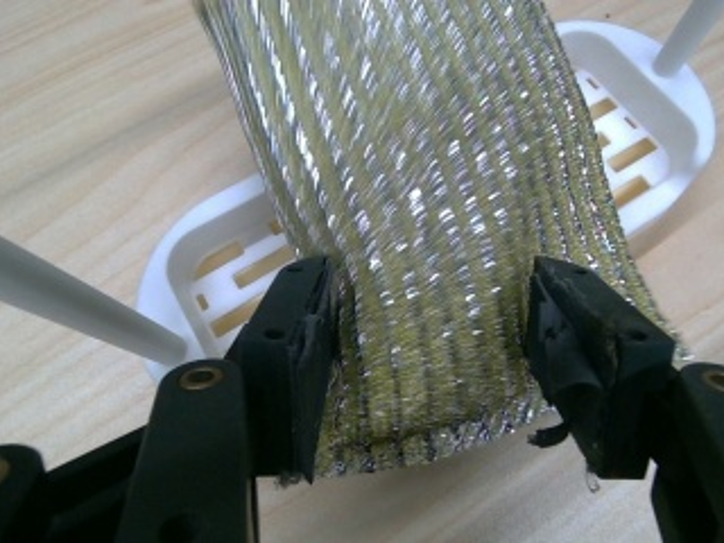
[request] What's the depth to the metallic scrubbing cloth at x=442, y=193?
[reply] About 10.0 cm from the camera.
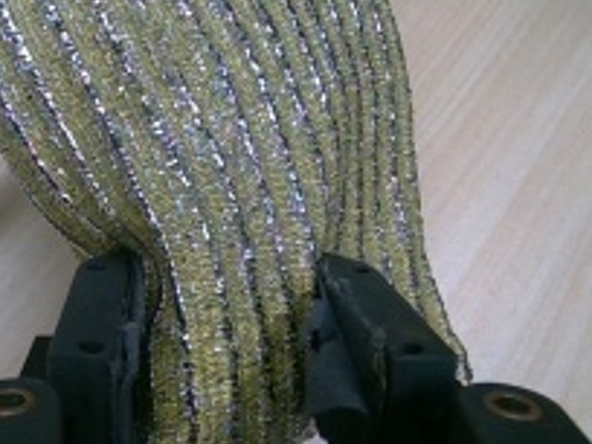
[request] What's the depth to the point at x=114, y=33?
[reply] About 8.4 cm from the camera.
